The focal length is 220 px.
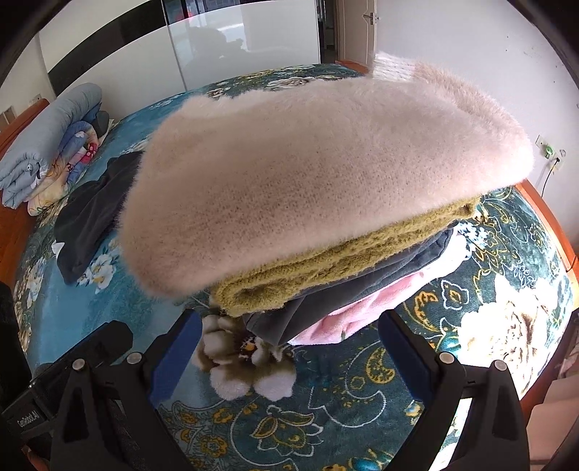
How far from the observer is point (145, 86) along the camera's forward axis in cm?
99.5

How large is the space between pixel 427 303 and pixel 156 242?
0.30 m

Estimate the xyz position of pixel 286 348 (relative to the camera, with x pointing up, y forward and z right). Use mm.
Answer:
(-117, 244, -3)

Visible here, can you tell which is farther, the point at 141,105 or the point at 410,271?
the point at 141,105

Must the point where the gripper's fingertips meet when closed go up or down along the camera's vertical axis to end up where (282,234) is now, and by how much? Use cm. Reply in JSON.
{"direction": "up", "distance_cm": 4.2}

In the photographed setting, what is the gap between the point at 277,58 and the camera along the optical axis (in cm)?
114.5

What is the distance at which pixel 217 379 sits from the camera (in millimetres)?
230

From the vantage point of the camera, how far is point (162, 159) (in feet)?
0.38

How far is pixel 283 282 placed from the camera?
12.8cm

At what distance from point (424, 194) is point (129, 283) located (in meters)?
0.44

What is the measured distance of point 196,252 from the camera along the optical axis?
0.08 metres

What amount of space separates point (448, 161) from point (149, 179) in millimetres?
160

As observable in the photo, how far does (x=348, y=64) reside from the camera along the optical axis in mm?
976

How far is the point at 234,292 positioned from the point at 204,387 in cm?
20.0

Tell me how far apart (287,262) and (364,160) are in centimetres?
6.2

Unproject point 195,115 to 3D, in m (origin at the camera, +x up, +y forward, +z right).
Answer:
(0.113, 0.152, -0.079)

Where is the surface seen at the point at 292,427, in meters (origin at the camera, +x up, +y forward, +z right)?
(-0.201, 0.190, 0.005)

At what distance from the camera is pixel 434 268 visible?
0.781 feet

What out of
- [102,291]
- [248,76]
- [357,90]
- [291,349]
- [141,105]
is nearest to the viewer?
[357,90]

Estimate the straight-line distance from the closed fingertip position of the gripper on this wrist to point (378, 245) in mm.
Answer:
72

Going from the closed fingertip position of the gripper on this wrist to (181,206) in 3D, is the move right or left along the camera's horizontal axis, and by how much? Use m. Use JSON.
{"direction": "left", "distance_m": 0.046}

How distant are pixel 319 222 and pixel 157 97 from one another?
1.76 metres

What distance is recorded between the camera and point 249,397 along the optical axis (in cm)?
21.5

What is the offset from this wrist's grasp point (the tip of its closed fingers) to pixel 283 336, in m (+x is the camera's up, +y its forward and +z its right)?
(-0.038, 0.050, -0.005)

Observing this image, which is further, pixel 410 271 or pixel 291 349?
pixel 291 349

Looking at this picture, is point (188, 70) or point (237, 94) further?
point (188, 70)

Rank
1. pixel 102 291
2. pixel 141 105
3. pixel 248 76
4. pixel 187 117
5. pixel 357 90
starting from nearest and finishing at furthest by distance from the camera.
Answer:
1. pixel 357 90
2. pixel 187 117
3. pixel 102 291
4. pixel 248 76
5. pixel 141 105
